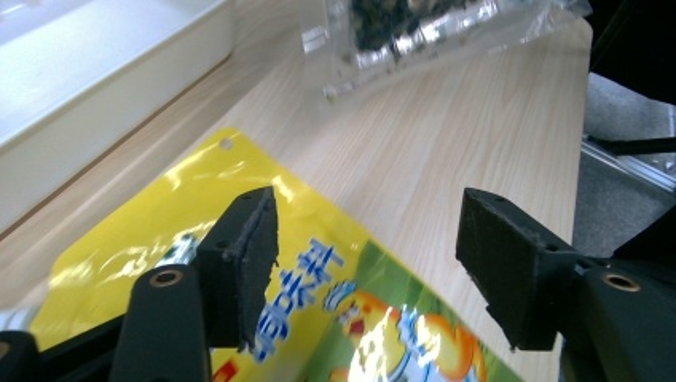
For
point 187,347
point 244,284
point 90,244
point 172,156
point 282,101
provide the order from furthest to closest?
point 282,101
point 172,156
point 90,244
point 244,284
point 187,347

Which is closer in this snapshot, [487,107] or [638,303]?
[638,303]

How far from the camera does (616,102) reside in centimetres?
140.8

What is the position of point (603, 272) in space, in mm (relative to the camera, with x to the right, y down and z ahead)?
(51, 16, 66)

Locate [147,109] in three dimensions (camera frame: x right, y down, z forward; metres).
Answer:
(-0.105, -0.046, 0.190)

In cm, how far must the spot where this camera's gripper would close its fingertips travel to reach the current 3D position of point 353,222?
7.0

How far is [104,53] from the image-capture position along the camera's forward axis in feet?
0.723

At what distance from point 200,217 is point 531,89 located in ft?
0.919

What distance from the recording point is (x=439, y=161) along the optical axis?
0.232m

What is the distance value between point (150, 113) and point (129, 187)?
0.044 meters

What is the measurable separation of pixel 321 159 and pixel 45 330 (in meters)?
0.149

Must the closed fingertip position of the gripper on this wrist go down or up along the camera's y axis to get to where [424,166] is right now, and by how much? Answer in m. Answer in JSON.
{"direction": "up", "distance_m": 0.024}

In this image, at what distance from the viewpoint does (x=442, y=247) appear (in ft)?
0.658

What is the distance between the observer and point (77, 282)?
14.3 cm

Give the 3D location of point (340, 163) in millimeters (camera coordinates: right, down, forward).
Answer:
(1, -18, 216)

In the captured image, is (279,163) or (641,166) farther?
(641,166)

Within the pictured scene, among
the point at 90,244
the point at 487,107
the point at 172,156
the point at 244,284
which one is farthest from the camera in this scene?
the point at 487,107

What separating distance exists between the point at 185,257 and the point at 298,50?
176mm

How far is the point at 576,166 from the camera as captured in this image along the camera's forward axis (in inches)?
10.08

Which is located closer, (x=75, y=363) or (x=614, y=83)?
(x=75, y=363)

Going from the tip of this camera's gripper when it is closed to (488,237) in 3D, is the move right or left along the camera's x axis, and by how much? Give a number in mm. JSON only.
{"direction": "right", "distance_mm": 29}

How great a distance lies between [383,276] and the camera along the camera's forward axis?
166 mm

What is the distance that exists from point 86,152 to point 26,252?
52 millimetres

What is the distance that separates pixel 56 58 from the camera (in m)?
0.211

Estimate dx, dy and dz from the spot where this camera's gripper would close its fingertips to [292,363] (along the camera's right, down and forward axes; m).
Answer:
(-0.028, 0.061, 0.022)

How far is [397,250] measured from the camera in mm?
194

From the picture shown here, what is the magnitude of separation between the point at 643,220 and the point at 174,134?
1.435 meters
